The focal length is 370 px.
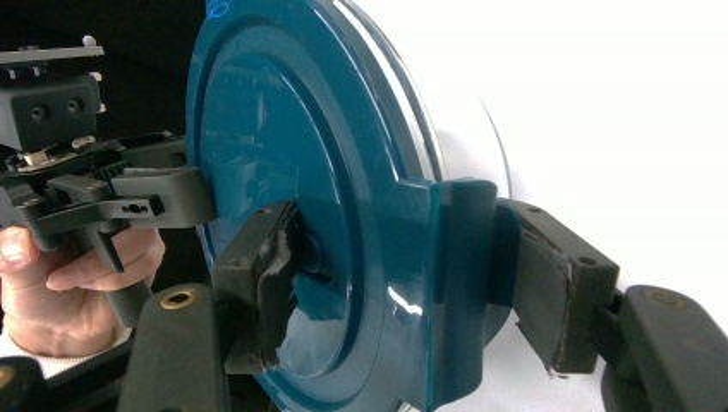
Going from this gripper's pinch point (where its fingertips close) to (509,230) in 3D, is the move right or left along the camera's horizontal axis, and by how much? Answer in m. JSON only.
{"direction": "right", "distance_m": 0.025}

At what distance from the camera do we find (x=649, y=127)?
117mm

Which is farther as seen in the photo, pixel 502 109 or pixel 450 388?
pixel 502 109

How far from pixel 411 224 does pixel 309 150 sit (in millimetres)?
35

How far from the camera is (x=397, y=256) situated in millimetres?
77

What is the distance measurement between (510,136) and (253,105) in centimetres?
10.2

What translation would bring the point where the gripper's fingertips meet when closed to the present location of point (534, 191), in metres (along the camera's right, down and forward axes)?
(0.057, -0.012, 0.031)

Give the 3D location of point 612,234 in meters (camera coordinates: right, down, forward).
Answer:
(0.081, 0.009, 0.121)

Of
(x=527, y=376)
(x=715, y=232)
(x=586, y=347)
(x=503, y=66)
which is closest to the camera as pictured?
(x=586, y=347)

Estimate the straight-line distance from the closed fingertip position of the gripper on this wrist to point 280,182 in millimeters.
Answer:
36

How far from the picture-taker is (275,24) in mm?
99

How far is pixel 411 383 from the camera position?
79 millimetres

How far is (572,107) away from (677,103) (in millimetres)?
31

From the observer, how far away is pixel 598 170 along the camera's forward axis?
0.13 meters

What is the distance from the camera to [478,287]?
77 mm

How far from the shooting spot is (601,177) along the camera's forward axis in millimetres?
126

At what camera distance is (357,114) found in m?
0.08

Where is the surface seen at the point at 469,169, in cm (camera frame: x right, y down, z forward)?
(4.7, -1.6, 16.6)

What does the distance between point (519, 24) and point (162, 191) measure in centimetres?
16.5

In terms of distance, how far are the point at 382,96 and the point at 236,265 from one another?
4.4 centimetres

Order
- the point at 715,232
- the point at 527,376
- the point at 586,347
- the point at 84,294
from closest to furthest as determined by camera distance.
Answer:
the point at 586,347
the point at 715,232
the point at 527,376
the point at 84,294

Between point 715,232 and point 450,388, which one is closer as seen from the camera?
point 450,388

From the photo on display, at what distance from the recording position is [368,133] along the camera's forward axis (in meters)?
0.08

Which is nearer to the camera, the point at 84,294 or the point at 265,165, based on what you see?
the point at 265,165

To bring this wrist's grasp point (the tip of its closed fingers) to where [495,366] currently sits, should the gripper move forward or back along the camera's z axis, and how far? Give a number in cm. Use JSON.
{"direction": "forward", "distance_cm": 3.2}

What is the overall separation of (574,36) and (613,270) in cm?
11.1

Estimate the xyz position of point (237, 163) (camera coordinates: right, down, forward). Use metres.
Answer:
(-0.050, -0.017, 0.149)
